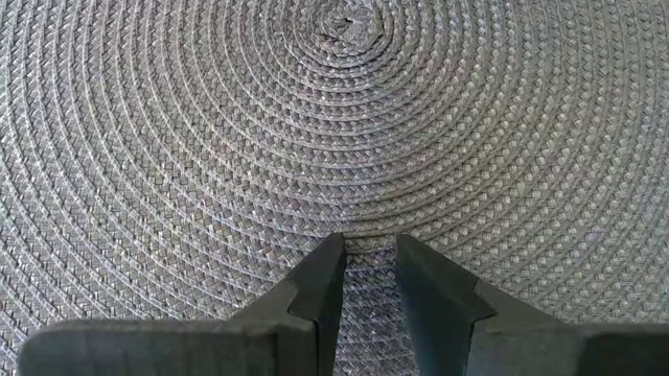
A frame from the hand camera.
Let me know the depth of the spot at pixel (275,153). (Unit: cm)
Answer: 11.6 cm
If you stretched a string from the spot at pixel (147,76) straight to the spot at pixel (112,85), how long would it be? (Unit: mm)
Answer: 12 mm
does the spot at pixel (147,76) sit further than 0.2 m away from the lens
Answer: nope
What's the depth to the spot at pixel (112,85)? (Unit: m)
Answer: 0.115 m
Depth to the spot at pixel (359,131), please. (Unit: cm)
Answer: 11.7 cm
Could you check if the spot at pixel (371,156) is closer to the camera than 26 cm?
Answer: yep
